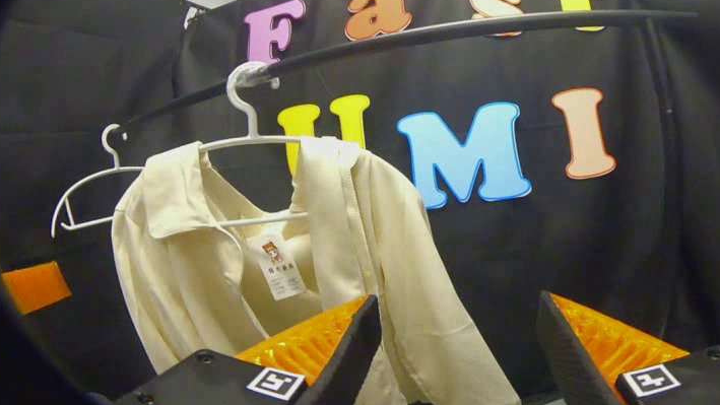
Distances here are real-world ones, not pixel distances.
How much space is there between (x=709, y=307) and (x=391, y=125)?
110.4 cm

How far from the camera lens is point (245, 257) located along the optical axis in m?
0.352

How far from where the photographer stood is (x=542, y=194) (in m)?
0.799

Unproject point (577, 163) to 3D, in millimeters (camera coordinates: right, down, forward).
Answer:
(602, -113, 753)

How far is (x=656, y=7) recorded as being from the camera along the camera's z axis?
512mm

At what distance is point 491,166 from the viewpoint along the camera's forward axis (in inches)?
32.32

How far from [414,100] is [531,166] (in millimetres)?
395

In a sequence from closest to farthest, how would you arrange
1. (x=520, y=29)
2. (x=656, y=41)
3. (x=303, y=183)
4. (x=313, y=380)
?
(x=313, y=380) → (x=520, y=29) → (x=303, y=183) → (x=656, y=41)

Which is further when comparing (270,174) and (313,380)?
(270,174)

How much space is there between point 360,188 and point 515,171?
0.606 metres

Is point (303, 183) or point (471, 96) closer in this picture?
point (303, 183)

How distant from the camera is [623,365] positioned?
6.5cm

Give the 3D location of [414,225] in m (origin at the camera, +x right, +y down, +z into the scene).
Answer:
(0.065, 0.032, 0.389)

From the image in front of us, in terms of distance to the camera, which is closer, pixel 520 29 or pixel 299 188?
pixel 520 29

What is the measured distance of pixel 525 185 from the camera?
0.801m

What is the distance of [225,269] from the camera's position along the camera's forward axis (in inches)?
12.03

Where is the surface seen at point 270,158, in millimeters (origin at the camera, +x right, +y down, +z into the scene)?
(-291, -146, 1006)

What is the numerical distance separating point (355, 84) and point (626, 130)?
84.4 centimetres

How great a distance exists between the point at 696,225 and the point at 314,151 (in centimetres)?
95.6

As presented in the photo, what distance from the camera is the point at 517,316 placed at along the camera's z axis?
0.894 m

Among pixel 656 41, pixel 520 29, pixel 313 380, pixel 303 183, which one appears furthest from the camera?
pixel 656 41

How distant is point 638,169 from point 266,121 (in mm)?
1182

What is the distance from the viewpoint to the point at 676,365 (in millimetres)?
47
